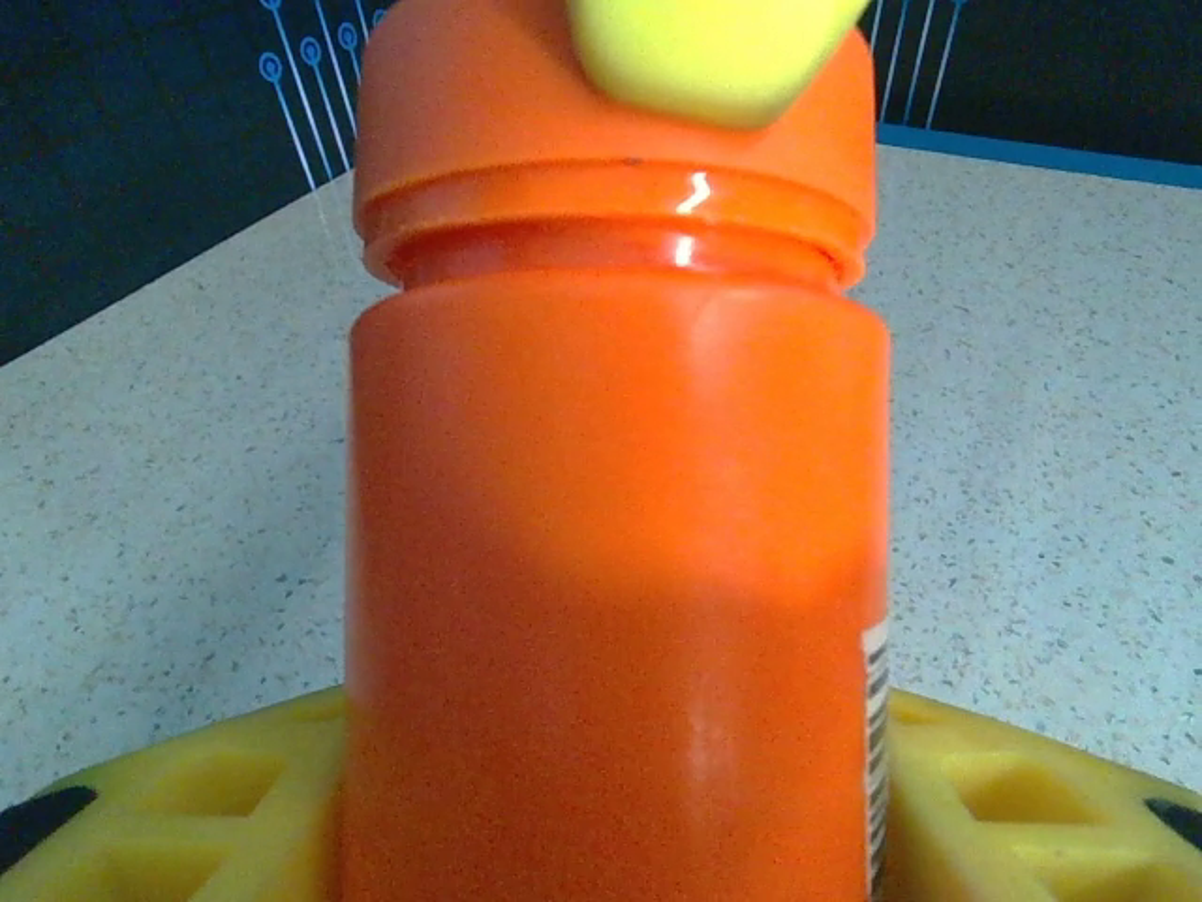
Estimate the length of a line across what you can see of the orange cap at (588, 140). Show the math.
Actual size ~ 4.3 cm
Edge pixels: (359, 139), (874, 143)
Size in pixels = sqrt((874 - 359)**2 + (143 - 139)**2) = 515 px
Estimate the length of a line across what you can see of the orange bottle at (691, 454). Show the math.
Actual size ~ 4.3 cm
Edge pixels: (352, 449), (885, 458)
Size in pixels = sqrt((885 - 352)**2 + (458 - 449)**2) = 533 px
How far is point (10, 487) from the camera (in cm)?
33.0
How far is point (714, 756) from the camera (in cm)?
5.0
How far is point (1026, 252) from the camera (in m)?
0.424
